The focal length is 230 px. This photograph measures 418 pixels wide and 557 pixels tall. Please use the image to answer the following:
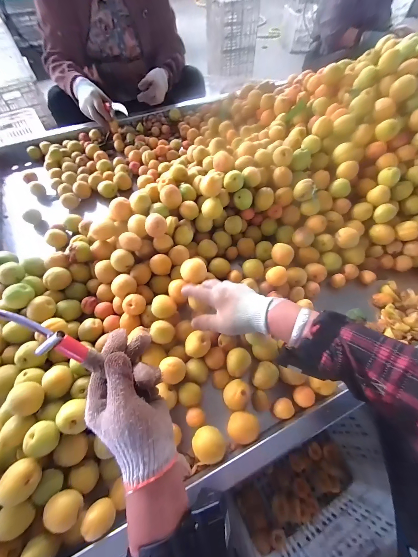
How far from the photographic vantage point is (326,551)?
0.47 m

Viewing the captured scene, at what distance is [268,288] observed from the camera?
0.49 meters

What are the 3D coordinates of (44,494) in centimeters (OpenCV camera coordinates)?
(-20.9, 27.4, 29.2)

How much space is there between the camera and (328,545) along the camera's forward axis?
1.602ft

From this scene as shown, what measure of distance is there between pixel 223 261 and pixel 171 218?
0.484 ft

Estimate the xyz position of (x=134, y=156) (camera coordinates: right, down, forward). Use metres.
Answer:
(-0.232, -0.381, 0.716)

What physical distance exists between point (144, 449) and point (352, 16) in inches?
70.21

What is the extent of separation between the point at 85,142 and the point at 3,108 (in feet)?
3.96

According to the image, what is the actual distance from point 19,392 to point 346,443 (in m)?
0.74

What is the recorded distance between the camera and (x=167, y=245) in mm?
492

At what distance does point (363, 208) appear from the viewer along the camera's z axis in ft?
1.71

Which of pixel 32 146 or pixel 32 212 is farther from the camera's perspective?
pixel 32 146

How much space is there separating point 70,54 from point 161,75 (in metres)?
0.33

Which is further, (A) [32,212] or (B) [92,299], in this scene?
(A) [32,212]

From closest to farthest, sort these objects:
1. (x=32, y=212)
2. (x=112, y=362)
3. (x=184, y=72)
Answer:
(x=112, y=362)
(x=32, y=212)
(x=184, y=72)

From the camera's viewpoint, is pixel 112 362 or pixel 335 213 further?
pixel 335 213

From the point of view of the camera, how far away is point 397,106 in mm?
528

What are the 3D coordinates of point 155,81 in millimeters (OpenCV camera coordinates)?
(-185, -678, 791)

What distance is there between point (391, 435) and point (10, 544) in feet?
1.74

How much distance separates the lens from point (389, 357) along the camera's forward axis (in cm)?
25.5

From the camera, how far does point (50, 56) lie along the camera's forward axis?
29.88 inches

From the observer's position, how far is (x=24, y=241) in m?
0.69

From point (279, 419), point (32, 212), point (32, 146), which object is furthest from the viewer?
point (32, 146)
